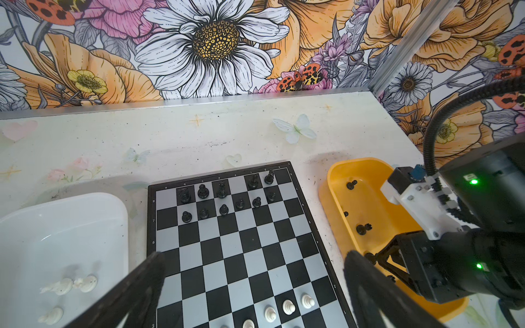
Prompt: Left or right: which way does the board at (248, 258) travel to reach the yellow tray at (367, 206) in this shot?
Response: Right.

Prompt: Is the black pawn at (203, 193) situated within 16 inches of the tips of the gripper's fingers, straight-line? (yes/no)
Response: Yes.

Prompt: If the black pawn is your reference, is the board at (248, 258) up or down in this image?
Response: Down.

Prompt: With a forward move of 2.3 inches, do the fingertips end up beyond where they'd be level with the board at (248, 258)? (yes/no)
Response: No.

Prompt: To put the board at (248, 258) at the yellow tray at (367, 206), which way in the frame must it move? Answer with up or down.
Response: Up.

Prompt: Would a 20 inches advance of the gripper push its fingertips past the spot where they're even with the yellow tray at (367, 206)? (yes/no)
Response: Yes.

